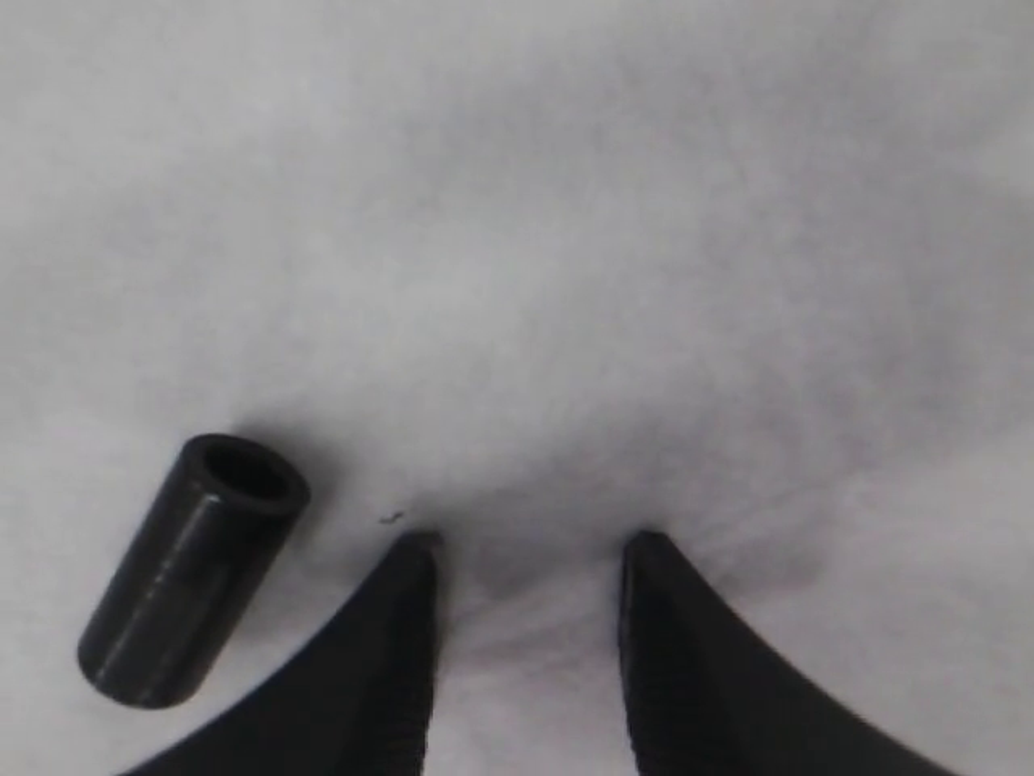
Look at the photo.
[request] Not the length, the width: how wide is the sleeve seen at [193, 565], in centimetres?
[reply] Close to 1.6 cm.
